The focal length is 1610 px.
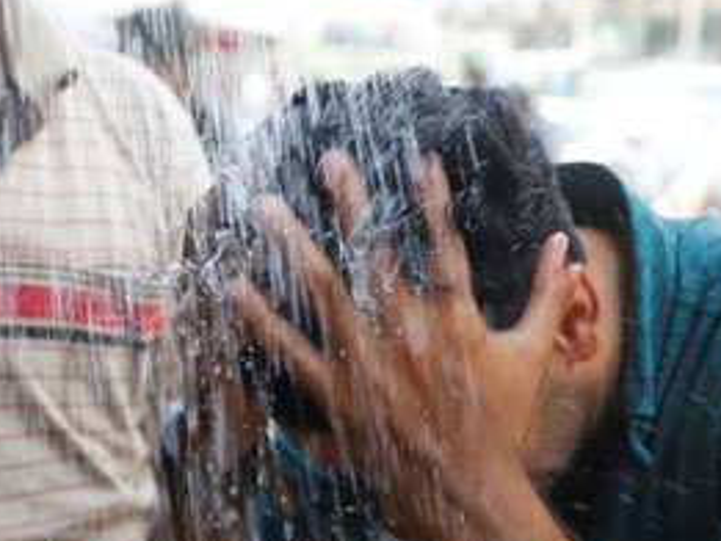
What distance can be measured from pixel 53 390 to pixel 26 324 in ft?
0.28

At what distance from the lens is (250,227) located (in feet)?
4.16

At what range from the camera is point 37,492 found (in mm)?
1832

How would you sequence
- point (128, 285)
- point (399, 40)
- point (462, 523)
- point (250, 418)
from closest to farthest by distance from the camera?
point (462, 523) < point (250, 418) < point (128, 285) < point (399, 40)

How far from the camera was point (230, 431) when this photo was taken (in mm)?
1461

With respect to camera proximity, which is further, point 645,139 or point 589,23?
point 589,23

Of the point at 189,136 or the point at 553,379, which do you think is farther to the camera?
the point at 189,136

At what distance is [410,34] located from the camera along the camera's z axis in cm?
1196

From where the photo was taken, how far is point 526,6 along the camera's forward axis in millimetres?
48765

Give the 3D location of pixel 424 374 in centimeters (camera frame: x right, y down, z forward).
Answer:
(5, 8, 117)

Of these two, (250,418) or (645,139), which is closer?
(250,418)

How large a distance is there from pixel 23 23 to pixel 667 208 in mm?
8257

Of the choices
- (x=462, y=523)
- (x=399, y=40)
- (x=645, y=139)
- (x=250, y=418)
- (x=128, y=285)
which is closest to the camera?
(x=462, y=523)

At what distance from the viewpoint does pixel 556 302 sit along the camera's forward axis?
1282mm

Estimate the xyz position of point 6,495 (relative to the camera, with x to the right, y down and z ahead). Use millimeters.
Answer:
(-397, 253, 1810)

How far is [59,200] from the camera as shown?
74.6 inches

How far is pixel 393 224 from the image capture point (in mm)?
1208

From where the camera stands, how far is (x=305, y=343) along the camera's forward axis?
1.20 metres

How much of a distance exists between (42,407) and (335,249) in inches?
28.4

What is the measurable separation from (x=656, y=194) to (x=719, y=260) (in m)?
11.2

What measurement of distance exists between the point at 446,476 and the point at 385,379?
8 cm

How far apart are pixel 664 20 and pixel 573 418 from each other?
1951 inches

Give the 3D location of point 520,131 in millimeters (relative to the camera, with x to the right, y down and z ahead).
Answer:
(139, -120, 1396)
